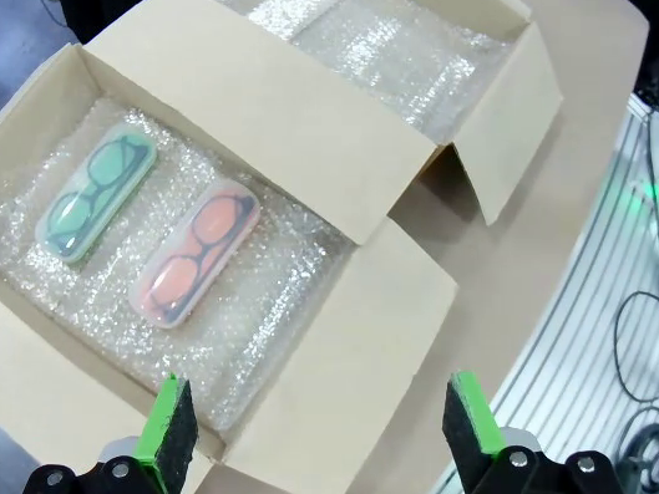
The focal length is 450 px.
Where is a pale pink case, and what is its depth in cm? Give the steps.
Location: (198, 254)
Endpoints: (146, 317), (244, 187)
Size in the image = sqrt((244 - 146)^2 + (317 - 187)^2) = 163 px
Real size: about 16.8 cm
Depth = focal length * real size / size in the image = 450 * 16.8 / 163 = 46.4 cm
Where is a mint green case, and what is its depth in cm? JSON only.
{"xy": [96, 194], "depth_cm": 42.1}
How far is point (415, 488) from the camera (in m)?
0.428
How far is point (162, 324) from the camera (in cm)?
42.8
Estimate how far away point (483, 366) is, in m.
0.460
